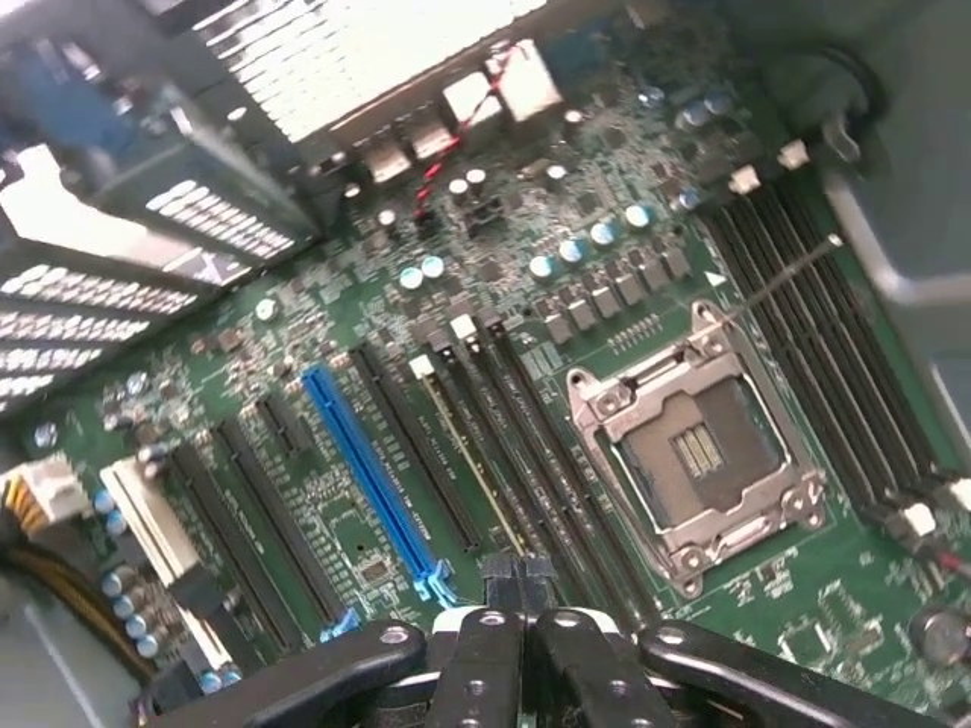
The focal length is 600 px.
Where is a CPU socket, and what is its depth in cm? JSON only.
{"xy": [692, 439], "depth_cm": 23.5}
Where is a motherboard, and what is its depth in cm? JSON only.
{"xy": [565, 355], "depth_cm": 23.5}
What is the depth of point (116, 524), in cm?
22.7
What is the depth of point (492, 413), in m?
0.234
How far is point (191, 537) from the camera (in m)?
0.236
